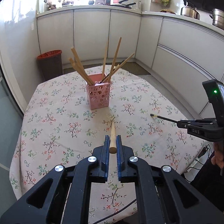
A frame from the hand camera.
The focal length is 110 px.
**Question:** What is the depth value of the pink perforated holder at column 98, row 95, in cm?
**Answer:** 33.6

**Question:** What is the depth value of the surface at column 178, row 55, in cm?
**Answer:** 68.8

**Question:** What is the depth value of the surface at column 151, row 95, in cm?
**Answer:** 45.1

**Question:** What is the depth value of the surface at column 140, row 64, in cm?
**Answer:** 132.8

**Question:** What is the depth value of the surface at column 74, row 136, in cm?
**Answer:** 29.3

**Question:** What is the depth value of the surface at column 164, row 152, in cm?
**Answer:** 27.0

